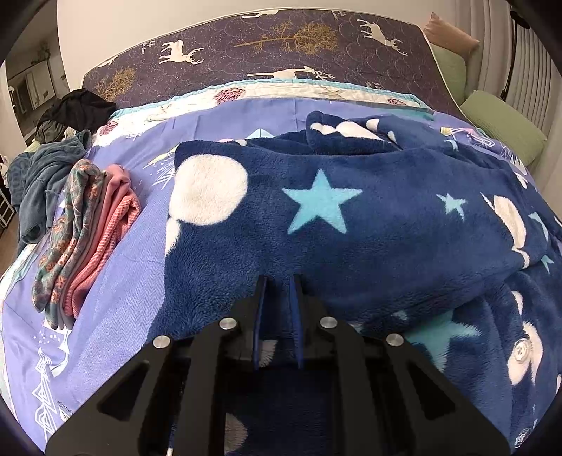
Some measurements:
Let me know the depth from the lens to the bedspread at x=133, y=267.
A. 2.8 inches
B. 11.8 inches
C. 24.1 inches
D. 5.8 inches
D. 5.8 inches
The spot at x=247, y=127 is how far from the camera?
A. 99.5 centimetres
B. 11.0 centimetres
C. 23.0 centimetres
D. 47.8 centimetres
D. 47.8 centimetres
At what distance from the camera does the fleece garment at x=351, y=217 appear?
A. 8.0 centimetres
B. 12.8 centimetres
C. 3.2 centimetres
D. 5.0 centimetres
B. 12.8 centimetres
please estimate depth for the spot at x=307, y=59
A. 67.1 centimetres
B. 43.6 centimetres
A. 67.1 centimetres
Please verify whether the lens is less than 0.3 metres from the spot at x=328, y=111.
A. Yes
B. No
B. No
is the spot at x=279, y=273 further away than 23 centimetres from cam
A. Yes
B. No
B. No
